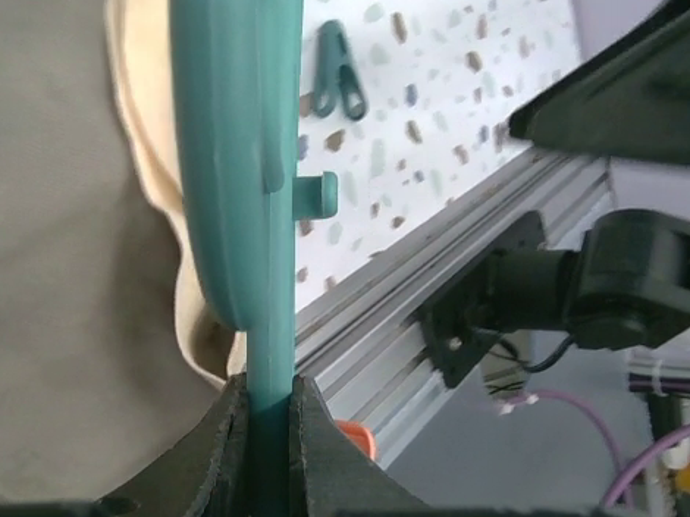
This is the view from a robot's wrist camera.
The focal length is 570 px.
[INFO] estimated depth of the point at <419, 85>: 42.1 cm
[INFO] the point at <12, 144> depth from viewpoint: 21.8 cm
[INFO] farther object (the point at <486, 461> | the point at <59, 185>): The point at <486, 461>
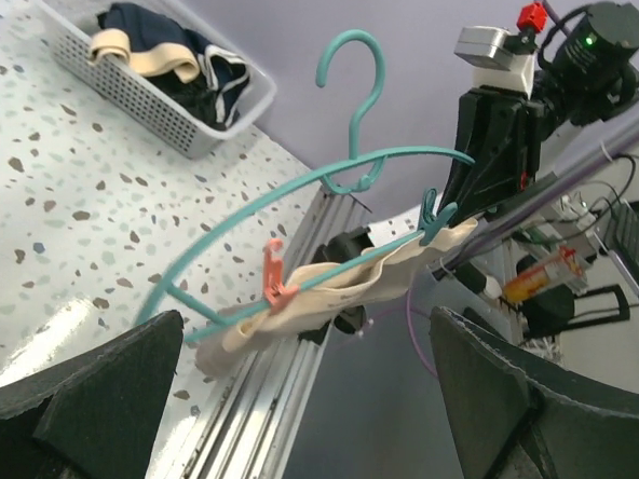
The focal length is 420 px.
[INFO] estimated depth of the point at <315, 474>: 54.3 cm
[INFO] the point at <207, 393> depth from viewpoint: 52.9 cm
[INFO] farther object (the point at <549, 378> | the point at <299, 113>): The point at <299, 113>
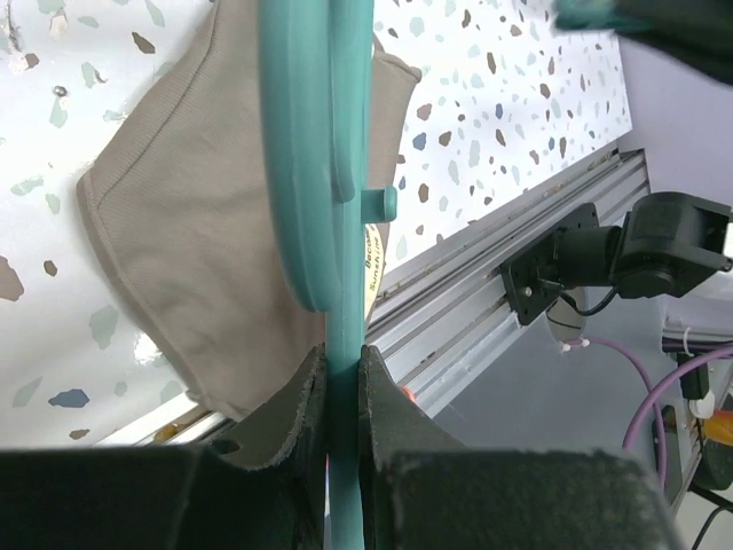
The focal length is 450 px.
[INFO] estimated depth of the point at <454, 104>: 39.3 cm
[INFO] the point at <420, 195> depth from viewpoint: 36.7 cm
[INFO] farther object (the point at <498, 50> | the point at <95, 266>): The point at <498, 50>
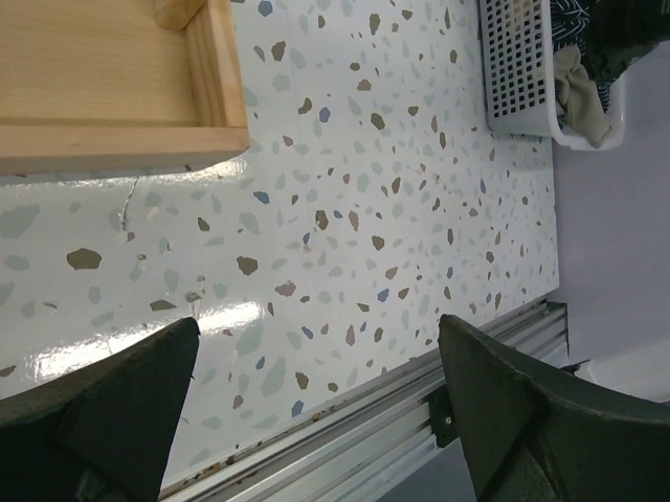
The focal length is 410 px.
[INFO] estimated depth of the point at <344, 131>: 40.1 cm
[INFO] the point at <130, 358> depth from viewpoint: 10.2 cm
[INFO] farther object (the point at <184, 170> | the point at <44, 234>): The point at <184, 170>
